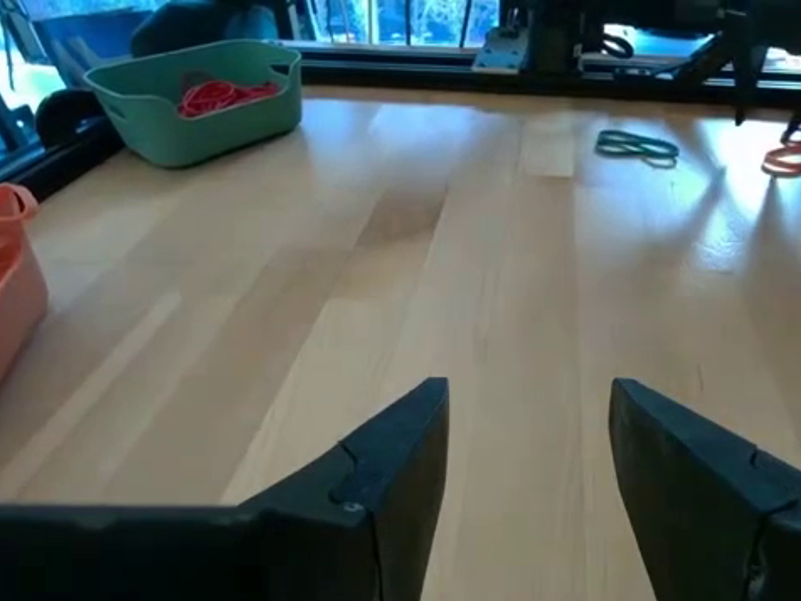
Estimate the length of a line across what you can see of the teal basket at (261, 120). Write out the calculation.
Actual span ≈ 14.4 cm
Edges: (112, 122), (300, 84)
Span in pixels = √((300 − 112)² + (122 − 84)²) = 192 px
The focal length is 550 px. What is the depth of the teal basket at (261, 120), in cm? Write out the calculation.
Distance = focal length × actual span / span in pixels = 550 × 14.4 / 192 = 41.2 cm
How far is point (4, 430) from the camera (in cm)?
22.9
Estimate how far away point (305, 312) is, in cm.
29.1
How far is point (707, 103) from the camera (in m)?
0.54
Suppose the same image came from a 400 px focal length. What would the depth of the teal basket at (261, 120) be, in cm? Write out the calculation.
Distance = focal length × actual span / span in pixels = 400 × 14.4 / 192 = 30.0 cm
